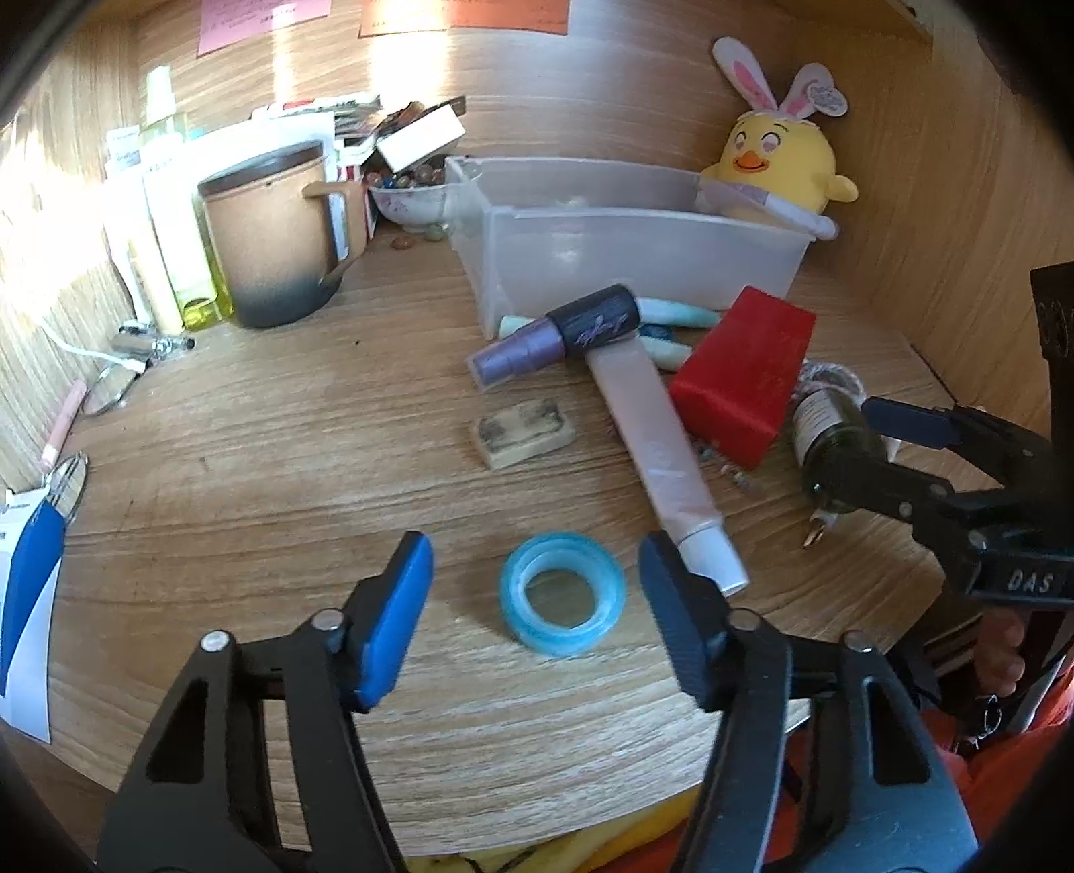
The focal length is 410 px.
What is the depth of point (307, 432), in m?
0.178
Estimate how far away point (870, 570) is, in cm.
14.0
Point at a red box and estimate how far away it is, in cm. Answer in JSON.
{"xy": [732, 389], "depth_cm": 17.5}
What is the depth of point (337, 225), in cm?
22.1
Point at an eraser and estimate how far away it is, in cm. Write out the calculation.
Position in the image: (527, 428)
Endpoints: (477, 447), (564, 417)
Size in the image = √((564 − 477)² + (447 − 417)²) = 92 px
Real size ≈ 4.0 cm
Depth = focal length × real size ÷ size in the image = 410 × 4.0 ÷ 92 = 17.8 cm
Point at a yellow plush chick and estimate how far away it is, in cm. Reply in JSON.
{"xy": [785, 156], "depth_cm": 29.7}
